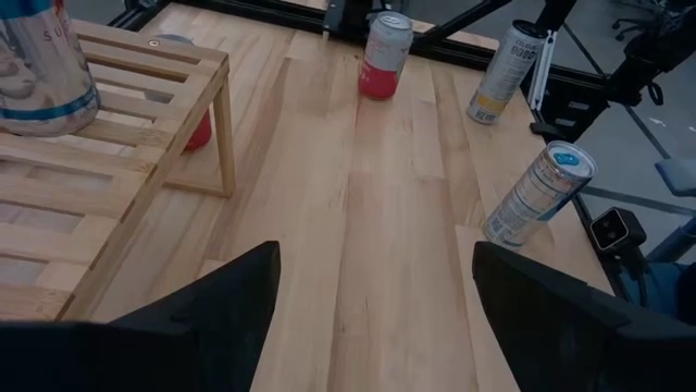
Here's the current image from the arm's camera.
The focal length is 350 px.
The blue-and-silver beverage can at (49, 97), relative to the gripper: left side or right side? left
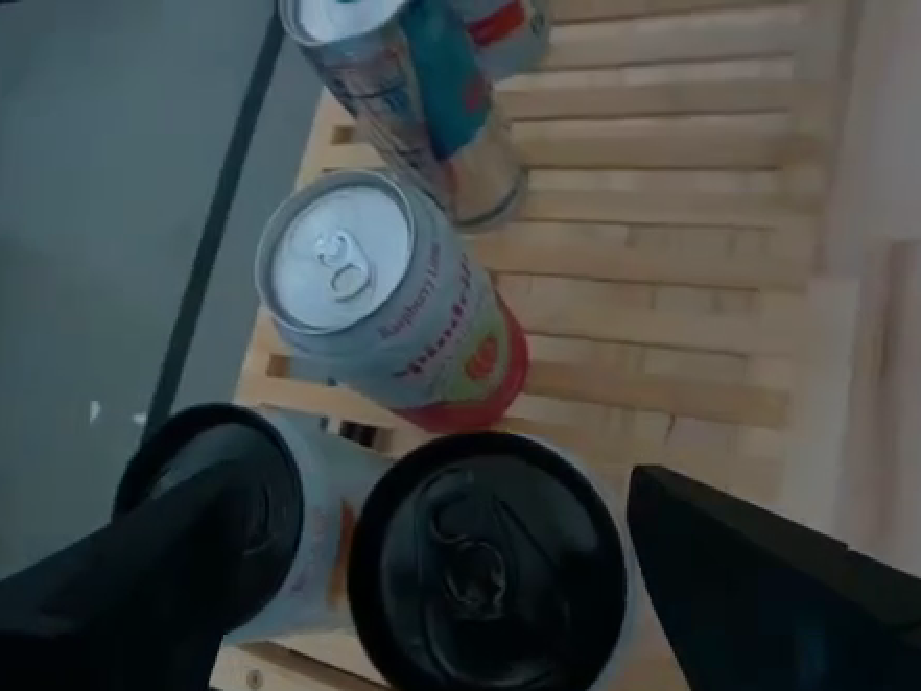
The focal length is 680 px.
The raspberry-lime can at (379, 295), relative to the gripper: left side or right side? left
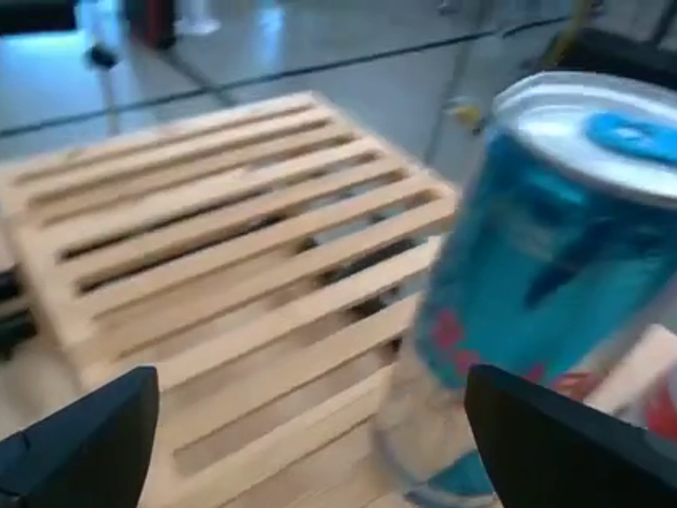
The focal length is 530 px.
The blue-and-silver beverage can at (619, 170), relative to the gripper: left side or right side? right
